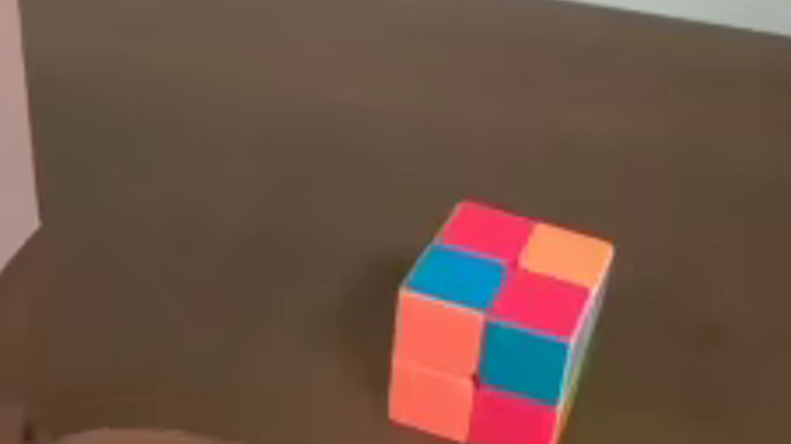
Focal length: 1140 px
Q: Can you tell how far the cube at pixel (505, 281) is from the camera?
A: 31.8 cm
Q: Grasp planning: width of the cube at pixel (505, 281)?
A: 5.1 cm
